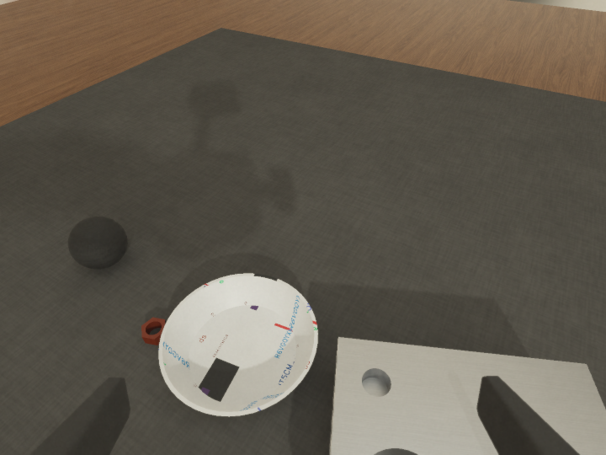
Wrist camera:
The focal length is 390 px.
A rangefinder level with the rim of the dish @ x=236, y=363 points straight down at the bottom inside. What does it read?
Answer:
20 mm
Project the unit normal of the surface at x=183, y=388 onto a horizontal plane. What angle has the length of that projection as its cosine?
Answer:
30°
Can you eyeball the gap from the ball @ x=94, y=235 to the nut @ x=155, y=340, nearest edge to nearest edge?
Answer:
64 mm
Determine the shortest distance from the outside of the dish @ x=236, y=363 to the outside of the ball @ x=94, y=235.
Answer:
79 mm
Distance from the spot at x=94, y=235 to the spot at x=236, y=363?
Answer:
147 mm
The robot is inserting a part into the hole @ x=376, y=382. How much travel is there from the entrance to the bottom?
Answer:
11 mm
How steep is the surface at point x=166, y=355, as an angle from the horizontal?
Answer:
62°
